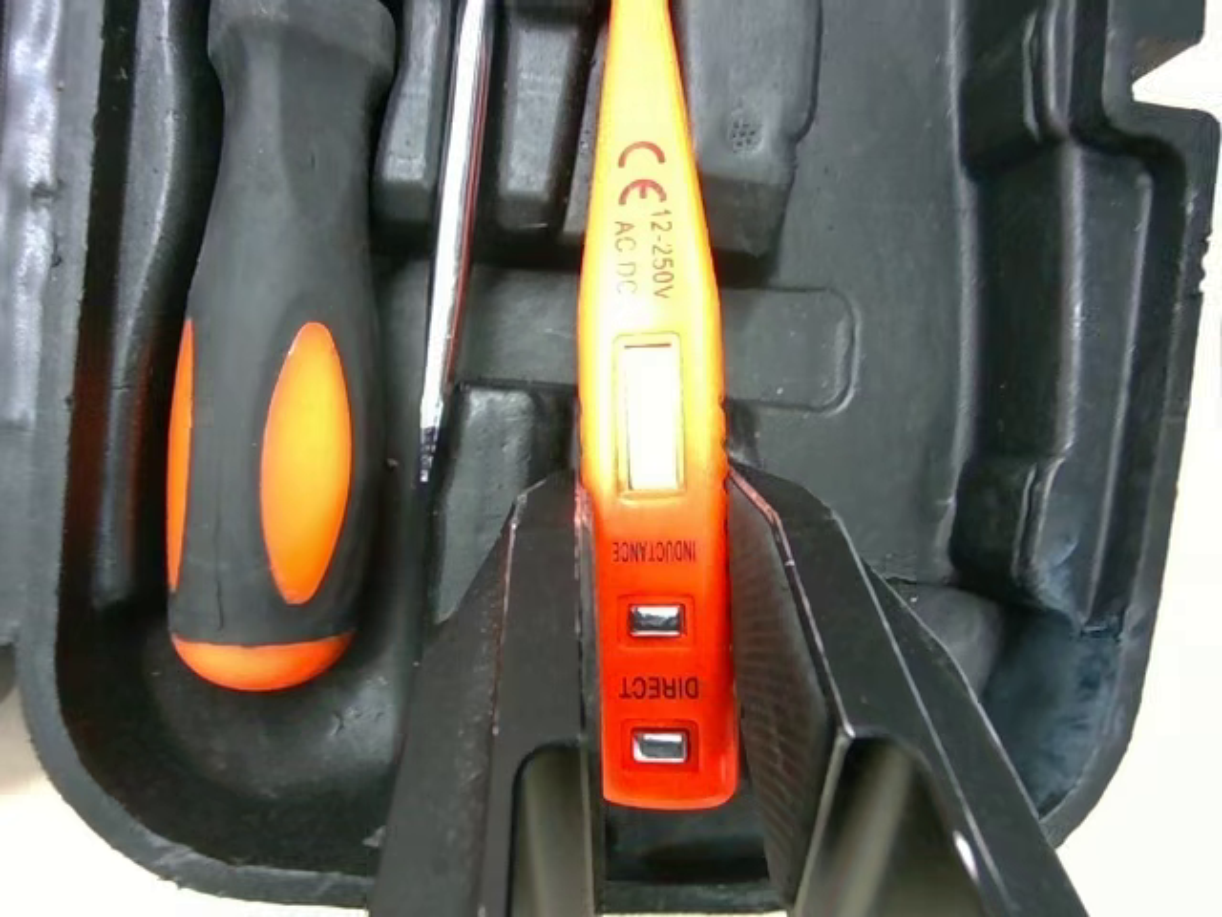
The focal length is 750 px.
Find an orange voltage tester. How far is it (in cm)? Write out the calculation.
Position in the image: (648, 287)
Edge pixels: (579, 407), (724, 402)
Size in the image = √((724 - 579)² + (407 - 402)²) = 145 px
Physical size ≈ 1.8 cm
Depth = focal length · physical size / size in the image = 750 · 1.8 / 145 = 9.3 cm
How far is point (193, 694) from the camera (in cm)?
10.4
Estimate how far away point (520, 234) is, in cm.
10.3
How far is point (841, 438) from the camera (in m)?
0.117
